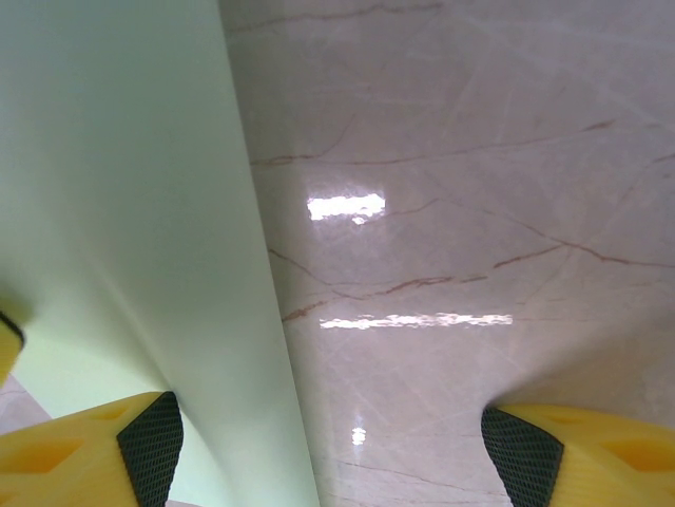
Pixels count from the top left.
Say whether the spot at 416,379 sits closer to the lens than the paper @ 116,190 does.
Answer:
No.
